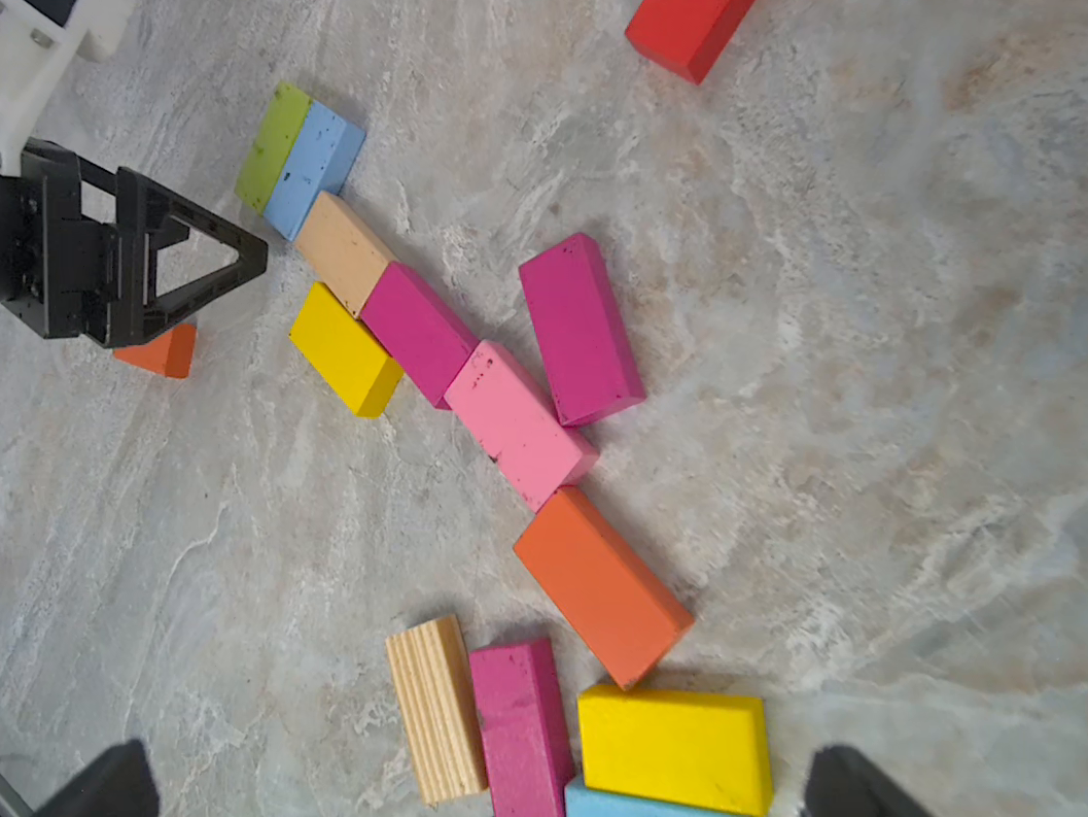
Query: Let me know the depth of the pink block at (x=566, y=280). [mm] Answer in JSON.
Result: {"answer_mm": 255}
Query: The pink block at (x=566, y=280) less wide than 50 mm? Answer in JSON.
Result: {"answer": true}
Query: Measure the pink block at (x=566, y=280) for me, longest side. [mm] Answer in JSON.
Result: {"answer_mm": 63}
Query: width of the orange block at (x=628, y=615) in mm? Answer in JSON.
Result: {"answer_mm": 33}
Query: What is the true 3D distance from the pink block at (x=566, y=280) to the orange block at (x=628, y=615) in mm? Answer in JSON.
Result: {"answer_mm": 112}
